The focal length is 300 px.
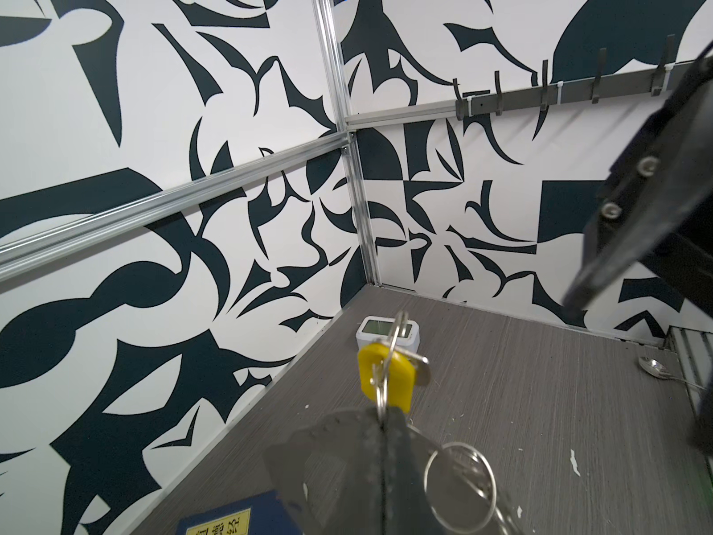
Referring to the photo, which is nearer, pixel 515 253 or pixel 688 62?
pixel 688 62

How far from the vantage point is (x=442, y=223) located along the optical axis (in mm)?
766

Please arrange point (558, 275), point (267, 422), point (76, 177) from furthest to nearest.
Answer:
point (558, 275) > point (267, 422) > point (76, 177)

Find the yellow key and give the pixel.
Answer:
[387,375]

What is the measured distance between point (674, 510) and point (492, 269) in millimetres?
482

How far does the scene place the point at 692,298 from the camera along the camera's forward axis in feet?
0.368

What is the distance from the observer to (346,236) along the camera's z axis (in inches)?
34.75

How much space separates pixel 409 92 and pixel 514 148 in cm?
26.3

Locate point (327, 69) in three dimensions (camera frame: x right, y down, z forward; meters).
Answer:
(-0.068, -0.455, 0.725)

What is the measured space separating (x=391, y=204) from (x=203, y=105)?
485 mm

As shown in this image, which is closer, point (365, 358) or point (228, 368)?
point (365, 358)

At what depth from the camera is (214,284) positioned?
591mm

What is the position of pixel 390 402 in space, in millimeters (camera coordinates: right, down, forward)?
(13, 45, 109)

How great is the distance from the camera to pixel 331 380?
658 mm

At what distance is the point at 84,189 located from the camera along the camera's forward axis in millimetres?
427

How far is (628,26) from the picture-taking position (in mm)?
417

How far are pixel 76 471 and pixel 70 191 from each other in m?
0.368

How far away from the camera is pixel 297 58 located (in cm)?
65.8
